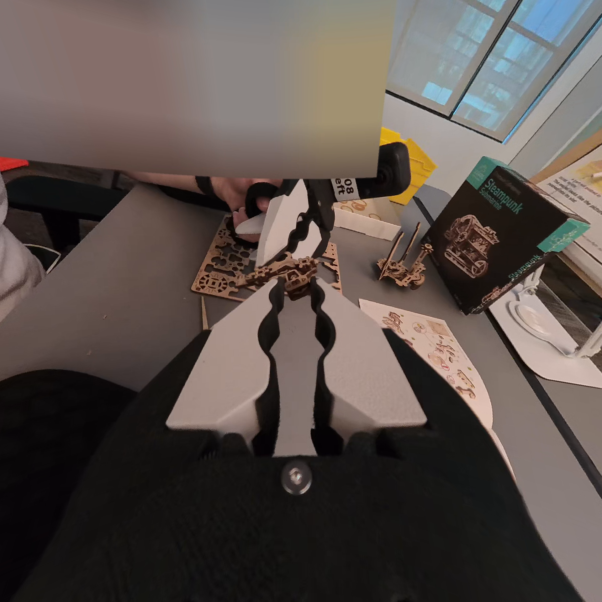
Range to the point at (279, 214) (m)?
0.19 m

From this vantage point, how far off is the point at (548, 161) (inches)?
97 in

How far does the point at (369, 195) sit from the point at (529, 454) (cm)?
32 cm

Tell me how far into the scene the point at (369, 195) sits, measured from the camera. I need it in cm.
26 cm

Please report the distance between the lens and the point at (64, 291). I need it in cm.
24 cm

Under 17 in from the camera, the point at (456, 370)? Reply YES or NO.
YES

